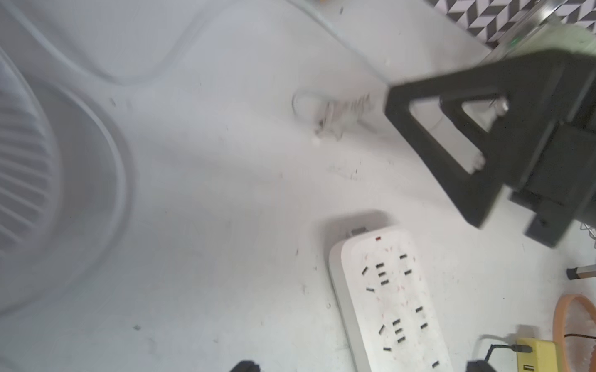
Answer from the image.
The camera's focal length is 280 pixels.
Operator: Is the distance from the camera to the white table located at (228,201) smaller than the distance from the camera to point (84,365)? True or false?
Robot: false
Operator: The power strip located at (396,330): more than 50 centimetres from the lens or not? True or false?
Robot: false
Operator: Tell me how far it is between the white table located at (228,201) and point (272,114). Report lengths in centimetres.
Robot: 8.7
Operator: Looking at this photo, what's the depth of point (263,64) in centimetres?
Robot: 27.3
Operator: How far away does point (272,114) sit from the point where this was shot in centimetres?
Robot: 26.0
